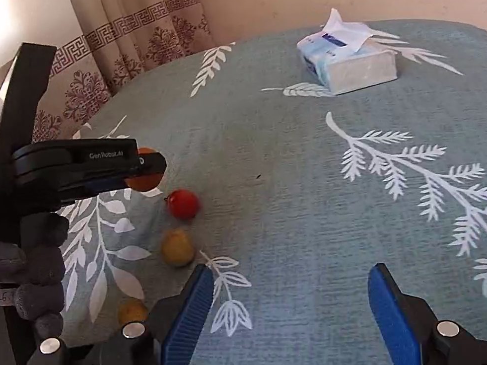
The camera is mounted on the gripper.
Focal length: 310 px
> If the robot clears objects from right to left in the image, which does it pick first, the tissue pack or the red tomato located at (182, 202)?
the tissue pack
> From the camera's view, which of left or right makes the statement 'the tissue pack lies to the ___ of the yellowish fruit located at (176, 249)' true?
right
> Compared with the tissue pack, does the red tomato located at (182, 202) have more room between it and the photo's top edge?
yes
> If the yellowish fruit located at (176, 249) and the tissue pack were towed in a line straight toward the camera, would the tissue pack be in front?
no
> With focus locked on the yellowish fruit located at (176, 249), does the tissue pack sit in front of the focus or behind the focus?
behind the focus
